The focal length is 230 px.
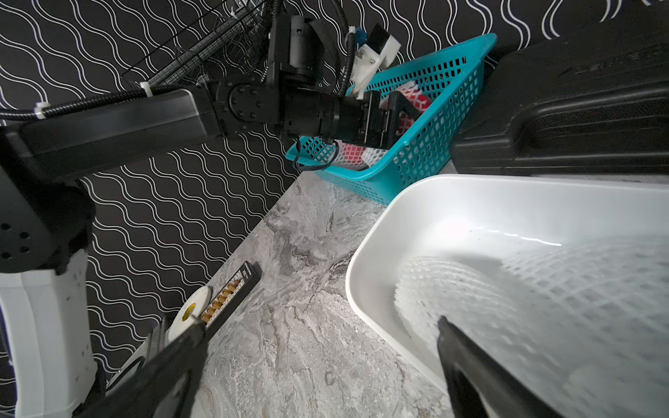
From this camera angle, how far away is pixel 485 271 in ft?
0.731

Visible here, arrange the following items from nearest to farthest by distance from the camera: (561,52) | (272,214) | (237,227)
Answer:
(561,52) → (272,214) → (237,227)

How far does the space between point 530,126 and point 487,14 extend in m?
0.229

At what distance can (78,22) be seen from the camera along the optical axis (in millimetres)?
479

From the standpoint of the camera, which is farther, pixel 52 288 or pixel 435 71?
pixel 435 71

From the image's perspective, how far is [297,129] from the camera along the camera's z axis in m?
0.338

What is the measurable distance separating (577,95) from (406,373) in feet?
0.921

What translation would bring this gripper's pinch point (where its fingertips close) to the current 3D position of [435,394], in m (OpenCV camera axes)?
(0.090, 0.094, 0.095)

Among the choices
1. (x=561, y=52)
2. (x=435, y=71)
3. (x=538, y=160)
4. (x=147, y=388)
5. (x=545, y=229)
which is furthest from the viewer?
(x=435, y=71)

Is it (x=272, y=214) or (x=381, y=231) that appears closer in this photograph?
(x=381, y=231)

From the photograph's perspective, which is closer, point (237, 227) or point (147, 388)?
point (147, 388)

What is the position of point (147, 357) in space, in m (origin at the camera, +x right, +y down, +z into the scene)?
(-0.407, 0.330, 0.539)

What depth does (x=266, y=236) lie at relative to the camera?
583 millimetres

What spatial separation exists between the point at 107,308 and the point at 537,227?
32.47 inches

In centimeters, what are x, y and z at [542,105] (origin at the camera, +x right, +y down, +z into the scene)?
(21.4, -9.0, 22.9)

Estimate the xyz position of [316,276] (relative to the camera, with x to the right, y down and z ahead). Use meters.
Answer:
(-0.013, 0.107, 0.373)

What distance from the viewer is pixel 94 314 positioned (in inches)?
21.74

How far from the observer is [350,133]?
35.0cm

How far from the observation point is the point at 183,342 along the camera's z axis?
0.271 feet

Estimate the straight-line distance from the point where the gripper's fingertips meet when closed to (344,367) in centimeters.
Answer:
19.2

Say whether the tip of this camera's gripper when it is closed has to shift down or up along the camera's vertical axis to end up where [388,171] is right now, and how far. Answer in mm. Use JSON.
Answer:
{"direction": "up", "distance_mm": 88}

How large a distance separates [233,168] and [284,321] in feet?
1.526

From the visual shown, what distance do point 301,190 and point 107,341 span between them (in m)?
0.587

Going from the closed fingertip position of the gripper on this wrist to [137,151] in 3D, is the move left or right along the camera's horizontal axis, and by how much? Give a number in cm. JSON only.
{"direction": "left", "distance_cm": 20.6}

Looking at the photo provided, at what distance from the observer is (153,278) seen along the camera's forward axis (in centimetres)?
60.8

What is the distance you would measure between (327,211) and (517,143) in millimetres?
322

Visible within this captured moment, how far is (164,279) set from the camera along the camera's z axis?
622mm
